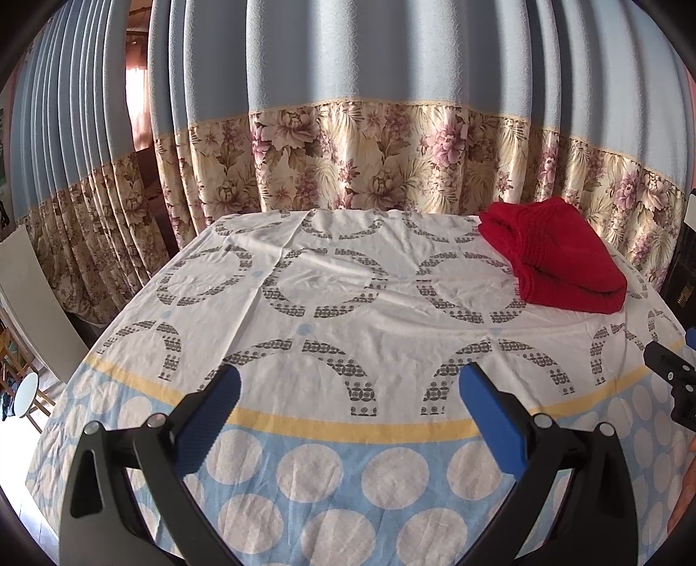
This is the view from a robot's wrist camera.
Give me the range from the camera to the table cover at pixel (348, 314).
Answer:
29.5 centimetres
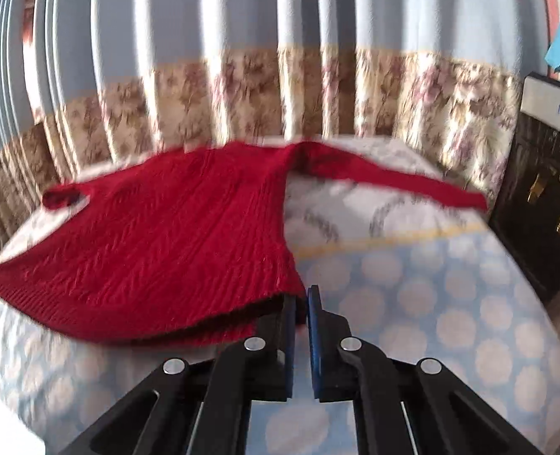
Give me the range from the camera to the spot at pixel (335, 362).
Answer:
7.1 centimetres
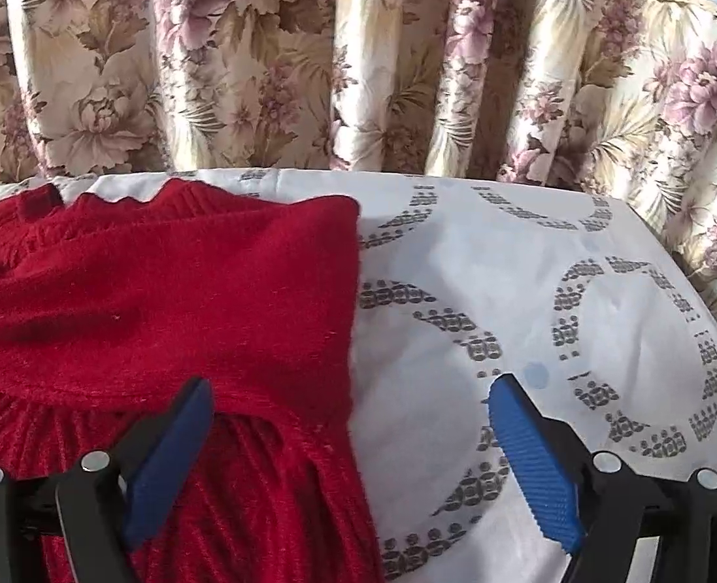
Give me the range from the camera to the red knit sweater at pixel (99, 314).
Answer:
17.6 centimetres
